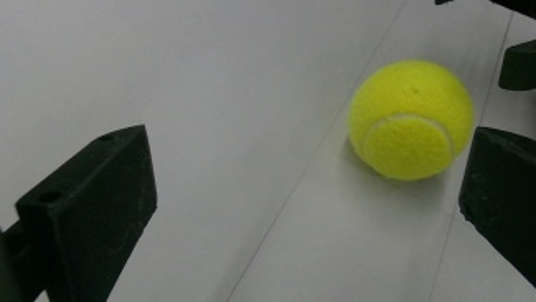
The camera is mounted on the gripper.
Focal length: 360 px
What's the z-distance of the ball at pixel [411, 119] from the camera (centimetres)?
around 17.5 cm
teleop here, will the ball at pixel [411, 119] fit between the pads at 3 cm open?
no
